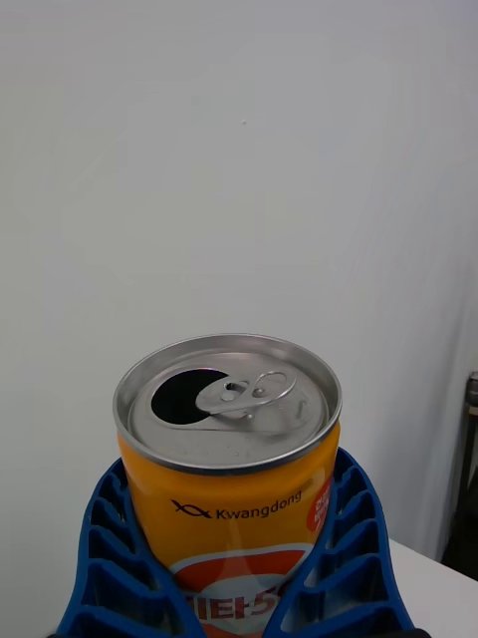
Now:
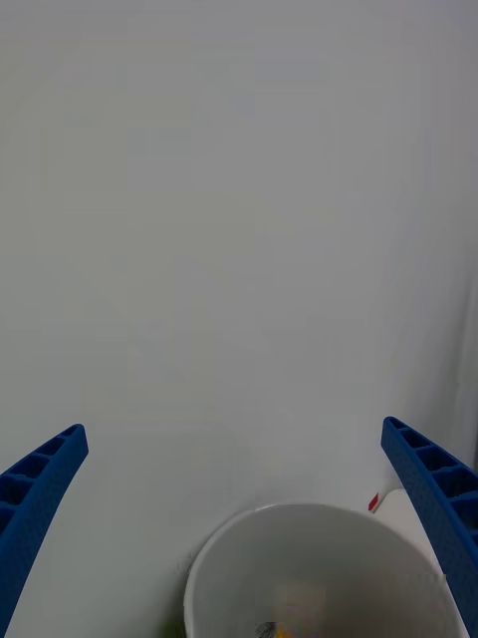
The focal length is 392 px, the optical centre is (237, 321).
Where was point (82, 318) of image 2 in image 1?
out of view
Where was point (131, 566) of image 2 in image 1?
out of view
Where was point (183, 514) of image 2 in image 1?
out of view
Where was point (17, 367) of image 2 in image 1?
out of view
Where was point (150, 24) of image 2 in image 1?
out of view
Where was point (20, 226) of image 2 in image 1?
out of view
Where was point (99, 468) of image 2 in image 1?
out of view
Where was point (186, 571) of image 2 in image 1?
out of view
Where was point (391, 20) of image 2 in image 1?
out of view
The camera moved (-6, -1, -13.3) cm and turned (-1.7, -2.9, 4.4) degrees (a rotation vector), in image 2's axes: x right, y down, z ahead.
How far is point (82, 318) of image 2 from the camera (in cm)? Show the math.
In image 1: out of view, so can't triangulate
Depth ~ 25.8 cm
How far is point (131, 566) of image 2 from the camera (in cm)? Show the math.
In image 1: out of view, so can't triangulate
Depth ~ 30.2 cm
